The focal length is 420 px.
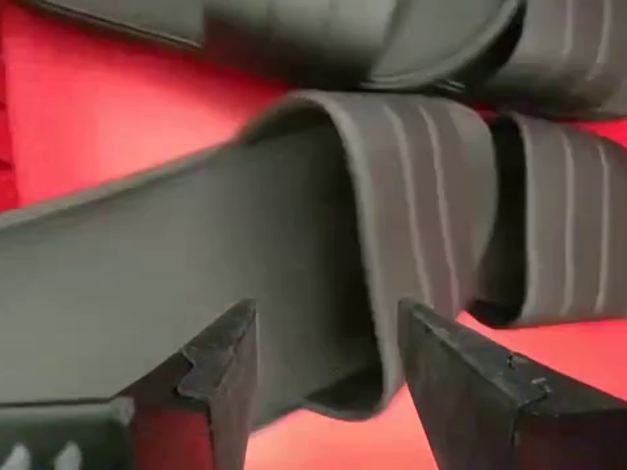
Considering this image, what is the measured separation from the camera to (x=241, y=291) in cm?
17.6

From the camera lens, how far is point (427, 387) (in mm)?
88

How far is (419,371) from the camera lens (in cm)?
9.1

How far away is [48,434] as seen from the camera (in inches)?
1.33

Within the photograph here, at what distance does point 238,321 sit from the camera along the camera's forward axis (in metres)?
0.088

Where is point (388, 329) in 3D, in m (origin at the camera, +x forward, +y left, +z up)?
(0.143, -0.025, -0.032)

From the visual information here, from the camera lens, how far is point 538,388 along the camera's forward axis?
0.205 feet

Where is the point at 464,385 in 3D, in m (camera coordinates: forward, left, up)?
(0.073, -0.026, -0.026)

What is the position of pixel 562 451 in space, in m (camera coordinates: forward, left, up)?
(0.051, -0.029, -0.026)

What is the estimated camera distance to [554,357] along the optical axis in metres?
0.240

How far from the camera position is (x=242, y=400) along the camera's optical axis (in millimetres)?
79

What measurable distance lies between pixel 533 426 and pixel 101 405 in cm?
5.2

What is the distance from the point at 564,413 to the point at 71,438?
5.4 centimetres

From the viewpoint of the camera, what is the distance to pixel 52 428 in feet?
0.110
